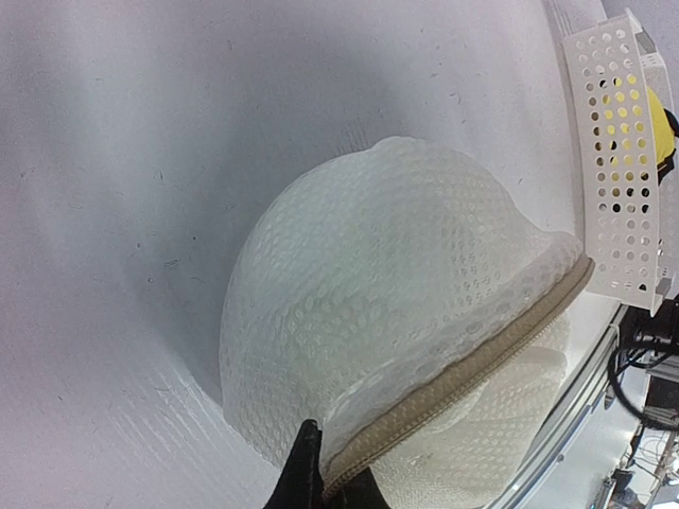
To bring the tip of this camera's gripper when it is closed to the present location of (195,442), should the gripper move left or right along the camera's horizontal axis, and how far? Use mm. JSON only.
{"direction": "left", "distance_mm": 61}

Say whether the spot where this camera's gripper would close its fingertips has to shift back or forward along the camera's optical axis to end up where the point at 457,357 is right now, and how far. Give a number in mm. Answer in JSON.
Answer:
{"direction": "back", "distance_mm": 21}

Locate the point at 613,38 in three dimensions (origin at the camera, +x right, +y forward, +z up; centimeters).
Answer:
(26.2, 22.4, 19.5)

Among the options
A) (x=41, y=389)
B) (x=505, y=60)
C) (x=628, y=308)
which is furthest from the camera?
(x=628, y=308)

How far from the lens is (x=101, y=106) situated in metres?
0.115

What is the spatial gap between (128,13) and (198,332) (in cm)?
14.0

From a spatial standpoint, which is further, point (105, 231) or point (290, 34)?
point (290, 34)

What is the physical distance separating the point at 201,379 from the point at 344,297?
7.6cm

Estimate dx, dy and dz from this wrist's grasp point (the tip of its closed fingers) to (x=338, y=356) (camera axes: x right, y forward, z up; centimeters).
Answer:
(0.4, 1.7, 1.9)

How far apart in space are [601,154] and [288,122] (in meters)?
0.302

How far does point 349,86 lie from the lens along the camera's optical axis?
16.6cm

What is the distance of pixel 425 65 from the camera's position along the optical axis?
0.621 ft

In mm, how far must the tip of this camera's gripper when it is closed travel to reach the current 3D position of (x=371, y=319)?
40

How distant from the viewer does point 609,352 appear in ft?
1.221

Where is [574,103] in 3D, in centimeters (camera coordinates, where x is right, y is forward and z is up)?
(24.1, 28.4, 14.4)

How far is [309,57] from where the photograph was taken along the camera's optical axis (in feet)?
0.508

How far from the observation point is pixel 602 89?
9.91 inches

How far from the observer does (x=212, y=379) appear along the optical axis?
0.477 ft

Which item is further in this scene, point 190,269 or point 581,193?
point 581,193

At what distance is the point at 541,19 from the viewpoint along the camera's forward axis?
258 millimetres

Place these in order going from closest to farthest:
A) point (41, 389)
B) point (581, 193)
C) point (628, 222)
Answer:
1. point (41, 389)
2. point (628, 222)
3. point (581, 193)

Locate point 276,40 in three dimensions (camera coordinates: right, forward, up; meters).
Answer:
(-0.025, 0.146, 0.095)

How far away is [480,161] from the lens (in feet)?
0.707

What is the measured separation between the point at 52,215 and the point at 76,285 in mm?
29

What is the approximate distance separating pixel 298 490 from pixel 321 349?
5.3 centimetres

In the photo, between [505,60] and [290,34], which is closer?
[290,34]

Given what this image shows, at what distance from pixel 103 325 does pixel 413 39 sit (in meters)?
0.214
